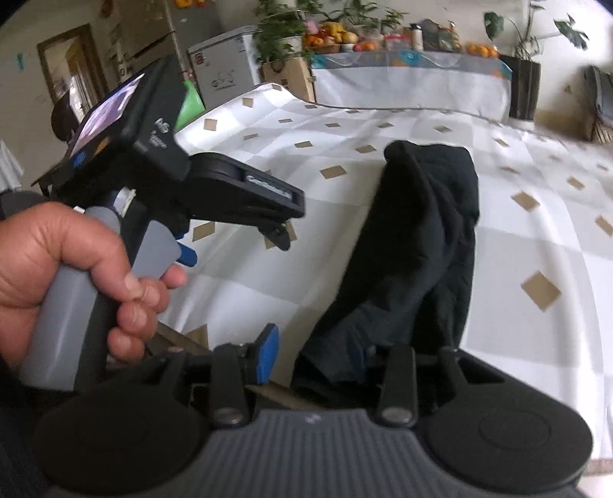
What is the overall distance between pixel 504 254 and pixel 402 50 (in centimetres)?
159.0

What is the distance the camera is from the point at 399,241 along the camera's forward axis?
31.8 centimetres

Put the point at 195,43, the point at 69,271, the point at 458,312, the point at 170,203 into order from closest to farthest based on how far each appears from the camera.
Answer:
the point at 69,271
the point at 170,203
the point at 458,312
the point at 195,43

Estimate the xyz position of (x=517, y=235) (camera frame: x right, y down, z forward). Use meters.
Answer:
(0.277, -0.038, 0.311)

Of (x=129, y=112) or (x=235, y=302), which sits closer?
(x=129, y=112)

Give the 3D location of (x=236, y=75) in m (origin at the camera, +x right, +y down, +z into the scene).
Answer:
(-0.520, -1.290, 1.591)

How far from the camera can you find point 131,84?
121mm

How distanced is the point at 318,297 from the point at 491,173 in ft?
1.481

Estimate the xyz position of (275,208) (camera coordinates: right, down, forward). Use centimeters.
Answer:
(-2.4, -3.6, 18.1)

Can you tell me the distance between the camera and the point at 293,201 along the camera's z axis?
18.9cm

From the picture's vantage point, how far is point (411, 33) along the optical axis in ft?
4.243

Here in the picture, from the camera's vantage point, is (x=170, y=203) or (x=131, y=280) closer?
(x=131, y=280)

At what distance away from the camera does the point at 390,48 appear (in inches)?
53.41

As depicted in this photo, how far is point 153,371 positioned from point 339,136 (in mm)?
775

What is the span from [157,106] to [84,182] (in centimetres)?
5.6

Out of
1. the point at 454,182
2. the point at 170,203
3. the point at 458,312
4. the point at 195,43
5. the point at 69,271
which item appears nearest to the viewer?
the point at 69,271

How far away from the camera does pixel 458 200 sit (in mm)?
331

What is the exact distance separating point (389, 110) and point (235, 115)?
20.98 inches

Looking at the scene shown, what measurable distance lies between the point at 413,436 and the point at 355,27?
2.134 m

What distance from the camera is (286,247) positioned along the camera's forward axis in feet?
0.828

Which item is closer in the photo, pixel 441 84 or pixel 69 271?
pixel 69 271

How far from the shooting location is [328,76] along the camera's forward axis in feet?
5.023

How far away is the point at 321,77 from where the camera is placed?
5.084ft
